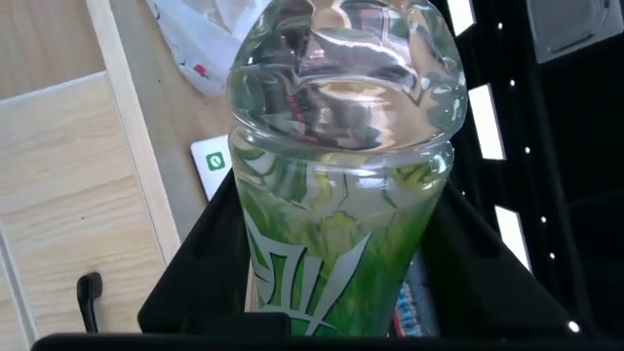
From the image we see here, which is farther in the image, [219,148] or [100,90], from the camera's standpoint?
[219,148]

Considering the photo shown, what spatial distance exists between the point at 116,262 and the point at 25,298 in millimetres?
84

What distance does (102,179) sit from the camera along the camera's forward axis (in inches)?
10.22

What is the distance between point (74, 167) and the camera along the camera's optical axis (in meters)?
0.260

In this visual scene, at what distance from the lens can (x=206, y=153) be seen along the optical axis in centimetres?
33.8

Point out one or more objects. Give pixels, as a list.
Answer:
- bottle (341,145)

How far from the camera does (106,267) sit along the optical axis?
10.34 inches

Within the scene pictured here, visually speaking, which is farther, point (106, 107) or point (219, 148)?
point (219, 148)

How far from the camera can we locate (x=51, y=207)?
0.862ft

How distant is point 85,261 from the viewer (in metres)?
0.263

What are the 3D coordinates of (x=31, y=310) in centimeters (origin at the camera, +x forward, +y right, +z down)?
(26.6, -23.4, 11.4)

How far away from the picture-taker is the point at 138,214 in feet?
0.854

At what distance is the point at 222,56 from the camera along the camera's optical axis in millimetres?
421

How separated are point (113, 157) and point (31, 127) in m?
0.074

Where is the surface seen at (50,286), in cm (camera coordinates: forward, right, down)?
(26.4, -21.8, 9.3)

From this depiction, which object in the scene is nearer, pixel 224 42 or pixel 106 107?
pixel 106 107

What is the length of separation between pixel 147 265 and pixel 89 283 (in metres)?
0.042

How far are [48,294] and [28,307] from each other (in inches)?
0.80
